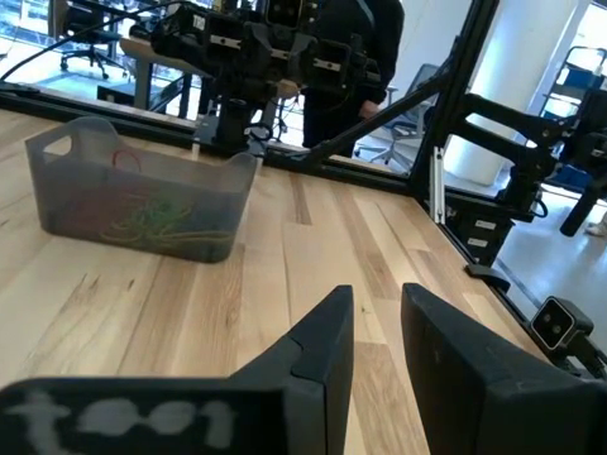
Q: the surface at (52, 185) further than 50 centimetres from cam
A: no
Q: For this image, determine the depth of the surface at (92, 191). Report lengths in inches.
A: 15.5 inches
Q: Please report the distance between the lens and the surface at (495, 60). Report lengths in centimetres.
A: 331.8 centimetres
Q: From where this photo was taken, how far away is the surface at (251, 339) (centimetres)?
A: 33.6 centimetres
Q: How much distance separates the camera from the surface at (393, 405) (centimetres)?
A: 30.4 centimetres
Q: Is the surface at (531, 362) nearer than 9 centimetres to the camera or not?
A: yes
